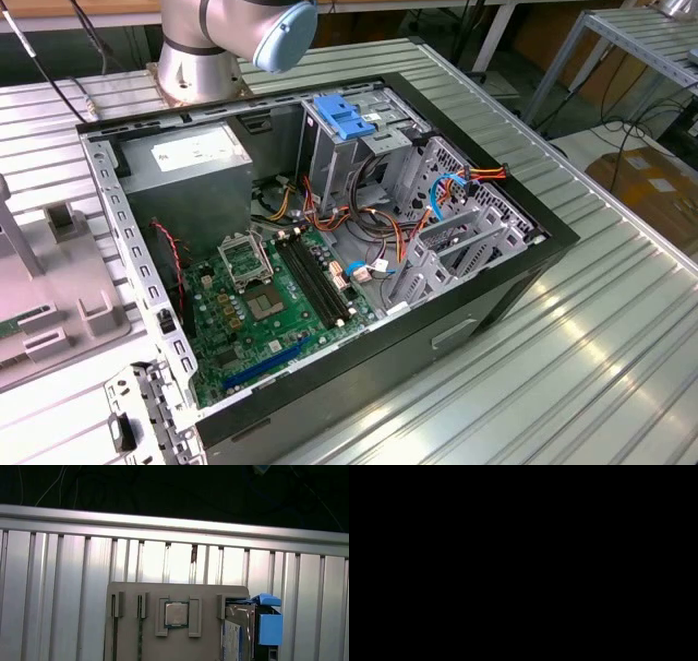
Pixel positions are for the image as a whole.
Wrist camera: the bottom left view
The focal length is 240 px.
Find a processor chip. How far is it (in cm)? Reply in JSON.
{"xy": [176, 614], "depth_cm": 34.1}
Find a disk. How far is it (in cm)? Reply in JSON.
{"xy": [233, 643], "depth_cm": 27.1}
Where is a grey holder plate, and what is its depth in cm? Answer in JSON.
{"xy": [136, 649], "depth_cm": 34.6}
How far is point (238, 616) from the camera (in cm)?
25.0
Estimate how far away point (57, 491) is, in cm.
117.7
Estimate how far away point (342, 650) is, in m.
0.369
